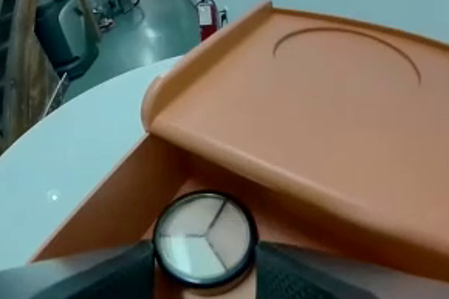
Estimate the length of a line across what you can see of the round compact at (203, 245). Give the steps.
Physical size ≈ 3.7 cm
Opposite edges: (198, 289), (211, 192)
Apparent size = sqrt((211 - 198)^2 + (289 - 192)^2) = 98 px
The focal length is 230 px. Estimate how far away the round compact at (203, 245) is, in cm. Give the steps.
Depth = focal length * physical size / apparent size = 230 * 3.7 / 98 = 8.7 cm
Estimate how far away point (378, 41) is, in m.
0.125
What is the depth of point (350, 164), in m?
0.077
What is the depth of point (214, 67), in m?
0.123
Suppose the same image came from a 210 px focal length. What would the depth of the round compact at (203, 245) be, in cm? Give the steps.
Depth = focal length * physical size / apparent size = 210 * 3.7 / 98 = 7.9 cm
